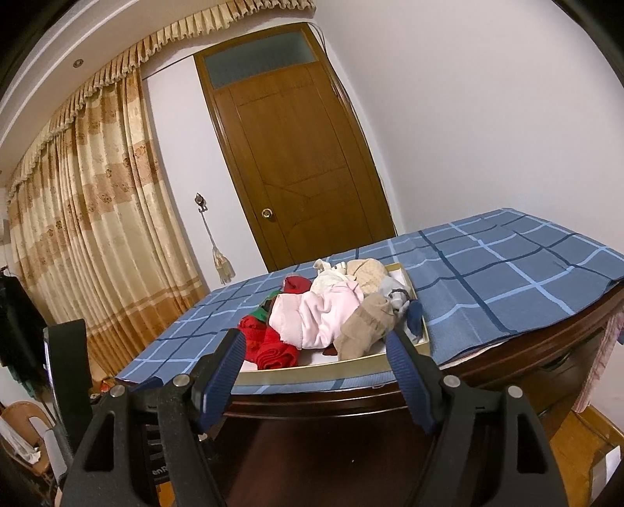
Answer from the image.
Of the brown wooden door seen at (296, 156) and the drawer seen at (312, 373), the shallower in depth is the drawer.
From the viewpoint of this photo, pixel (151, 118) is 1133 mm away.
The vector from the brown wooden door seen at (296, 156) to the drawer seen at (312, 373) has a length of 1411 mm.
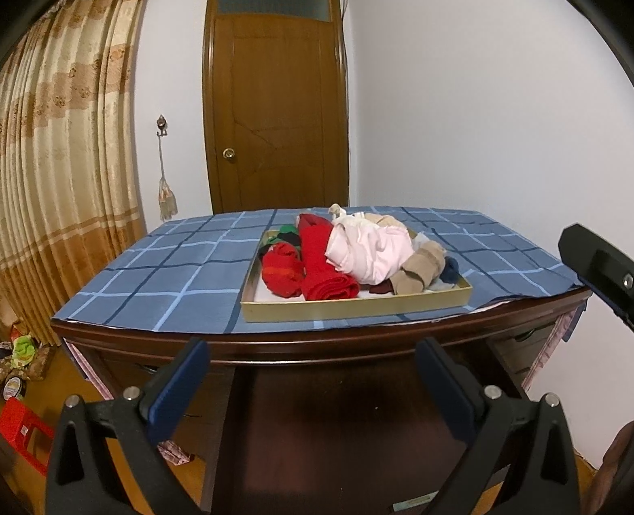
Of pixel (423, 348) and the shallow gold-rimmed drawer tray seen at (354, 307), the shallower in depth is pixel (423, 348).
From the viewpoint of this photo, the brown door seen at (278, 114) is 1292 mm away.
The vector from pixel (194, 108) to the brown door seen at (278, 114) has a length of 502 mm.
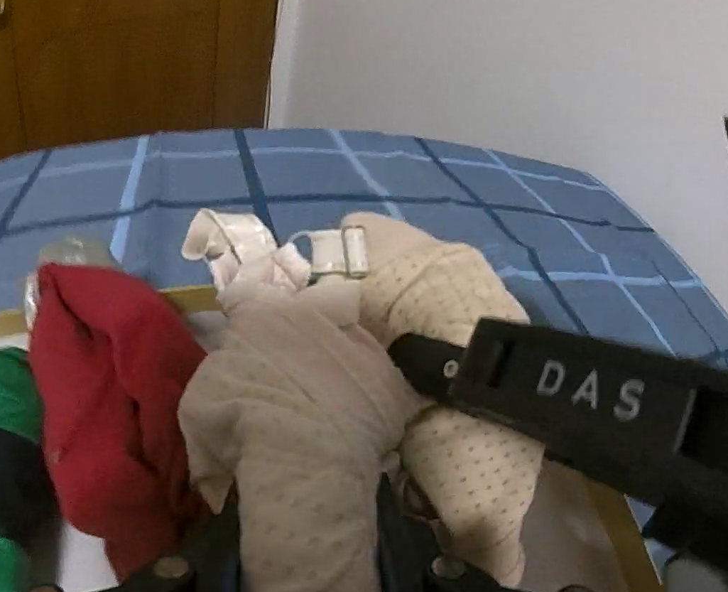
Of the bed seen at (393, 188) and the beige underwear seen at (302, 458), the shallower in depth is the beige underwear.
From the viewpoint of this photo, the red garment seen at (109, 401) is 113 mm away.
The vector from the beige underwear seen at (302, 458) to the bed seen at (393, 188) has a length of 334 mm.
